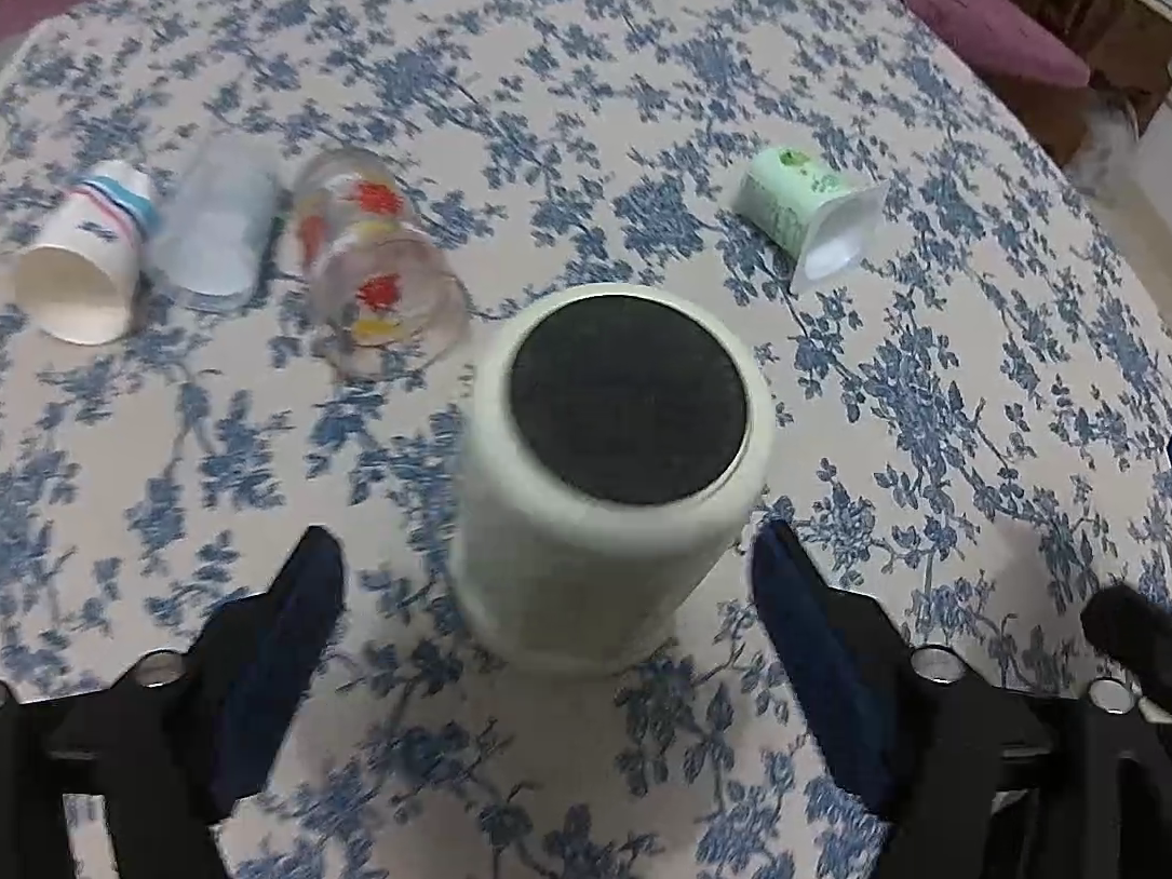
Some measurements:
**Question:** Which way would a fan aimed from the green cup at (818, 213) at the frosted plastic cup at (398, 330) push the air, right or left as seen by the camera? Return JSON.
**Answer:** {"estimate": "left"}

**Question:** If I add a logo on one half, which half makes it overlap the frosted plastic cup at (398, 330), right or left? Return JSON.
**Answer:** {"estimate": "left"}

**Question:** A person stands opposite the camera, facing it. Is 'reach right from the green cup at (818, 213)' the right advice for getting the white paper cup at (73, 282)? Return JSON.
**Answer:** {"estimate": "yes"}

